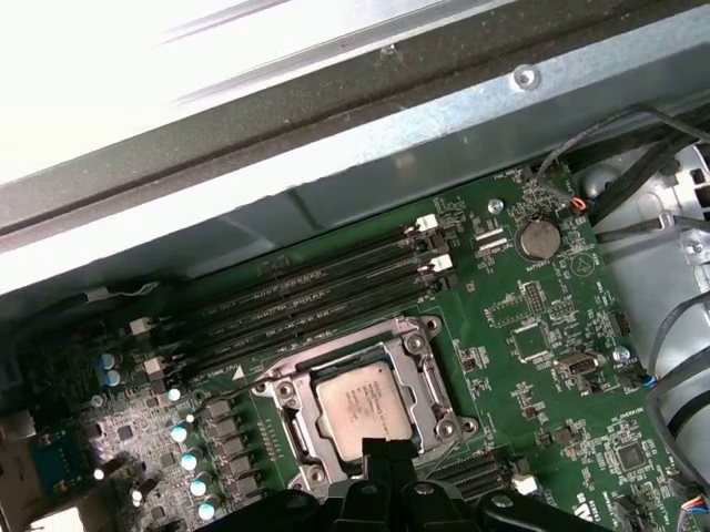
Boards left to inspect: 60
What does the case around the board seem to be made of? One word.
Metal
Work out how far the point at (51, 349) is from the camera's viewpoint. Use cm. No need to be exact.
23 centimetres
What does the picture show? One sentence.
A black gripper is over a green computer motherboard with a processor in its socket, inside a metal case.
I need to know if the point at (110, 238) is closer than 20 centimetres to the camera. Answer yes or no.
yes
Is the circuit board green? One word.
Yes
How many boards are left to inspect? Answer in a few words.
60 boards
